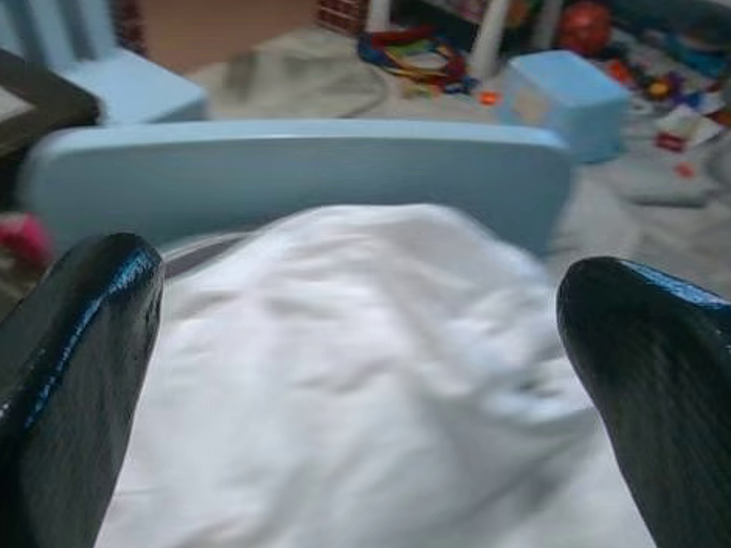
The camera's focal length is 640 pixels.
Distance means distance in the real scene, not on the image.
Input: Work out how far the spot at pixel column 291, row 399 is from the spot at pixel column 390, row 379. Use a full sentence.
Output: The distance from the spot at pixel column 291, row 399 to the spot at pixel column 390, row 379 is 43mm.
Input: Which is nearer to us in this shot, the spot at pixel column 647, row 278 or the spot at pixel column 291, row 399? Use a full sentence.
Output: Looking at the spot at pixel column 647, row 278 and the spot at pixel column 291, row 399, what sits nearer the lens is the spot at pixel column 647, row 278.
Input: dist the spot at pixel column 22, row 398 to the spot at pixel column 407, row 314? Use a full sentence.
Output: The real-world distance between the spot at pixel column 22, row 398 and the spot at pixel column 407, row 314 is approximately 252mm.
Input: Can you estimate how far the spot at pixel column 633, row 360 is from the spot at pixel column 368, row 199? Use a full sentence.
Output: The spot at pixel column 368, row 199 and the spot at pixel column 633, row 360 sit about 357mm from each other.
Input: How far is the spot at pixel column 368, row 199 from where the picture was taken? Use a full sentence.
Output: The distance between the lens and the spot at pixel column 368, row 199 is 433mm.
Input: Let me know the depth of the spot at pixel column 390, row 379. Use a full sentence.
Output: The camera is separated from the spot at pixel column 390, row 379 by 272mm.
Input: Depth reading at the spot at pixel column 633, row 360? Use a full sentence.
Output: From where the picture was taken, the spot at pixel column 633, row 360 is about 84mm away.
Input: Work out whether the spot at pixel column 22, row 398 or the spot at pixel column 407, row 314 is the more distant one. Use a full sentence.
Output: Of the spot at pixel column 22, row 398 and the spot at pixel column 407, row 314, the one with the larger depth is the spot at pixel column 407, row 314.
